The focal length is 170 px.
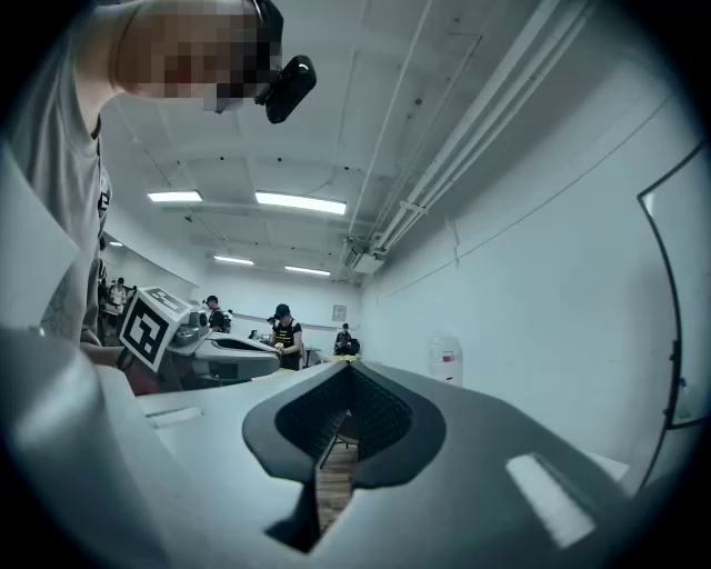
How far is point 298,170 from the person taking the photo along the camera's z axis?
230.6 cm

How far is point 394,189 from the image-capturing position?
2148 millimetres

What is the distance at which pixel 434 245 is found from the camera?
2.14m

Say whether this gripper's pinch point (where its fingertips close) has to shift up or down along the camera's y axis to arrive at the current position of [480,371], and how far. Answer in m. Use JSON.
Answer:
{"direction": "down", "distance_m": 0.752}

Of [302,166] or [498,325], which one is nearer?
[498,325]

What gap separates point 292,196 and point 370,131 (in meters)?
1.28

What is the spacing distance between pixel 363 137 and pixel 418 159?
777 mm

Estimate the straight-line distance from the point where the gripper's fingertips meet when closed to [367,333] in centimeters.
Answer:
468.7

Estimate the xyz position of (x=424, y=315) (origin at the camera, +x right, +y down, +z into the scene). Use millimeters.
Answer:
(979, 476, 2169)

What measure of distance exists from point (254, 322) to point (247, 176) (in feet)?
13.58

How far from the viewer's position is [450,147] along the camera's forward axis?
104.8 centimetres

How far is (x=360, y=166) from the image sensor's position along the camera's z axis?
2.17 metres

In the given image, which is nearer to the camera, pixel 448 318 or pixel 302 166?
pixel 448 318

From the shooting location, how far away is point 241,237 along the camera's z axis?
3944 mm

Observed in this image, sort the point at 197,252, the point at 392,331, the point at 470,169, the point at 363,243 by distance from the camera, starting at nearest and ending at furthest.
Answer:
the point at 470,169, the point at 392,331, the point at 363,243, the point at 197,252

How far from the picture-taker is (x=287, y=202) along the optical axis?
76.68 inches

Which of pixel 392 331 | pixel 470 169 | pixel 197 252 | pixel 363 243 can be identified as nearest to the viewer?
pixel 470 169

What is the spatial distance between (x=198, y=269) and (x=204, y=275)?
0.37 m

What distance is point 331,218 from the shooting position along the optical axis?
3156mm

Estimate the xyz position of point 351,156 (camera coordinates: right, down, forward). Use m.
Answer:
(-0.022, -1.742, 2.046)

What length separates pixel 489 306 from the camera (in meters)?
1.22

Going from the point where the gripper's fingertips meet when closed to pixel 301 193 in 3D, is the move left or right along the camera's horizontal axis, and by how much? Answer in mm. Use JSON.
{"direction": "left", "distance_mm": 914}

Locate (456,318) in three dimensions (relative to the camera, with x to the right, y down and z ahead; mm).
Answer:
(1090, 405, 1599)

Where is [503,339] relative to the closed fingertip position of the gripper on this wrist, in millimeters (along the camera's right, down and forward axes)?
(1195, 415, 916)

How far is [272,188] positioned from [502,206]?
10.756 feet

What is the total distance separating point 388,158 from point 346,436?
10.401ft

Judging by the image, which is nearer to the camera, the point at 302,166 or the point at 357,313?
the point at 302,166
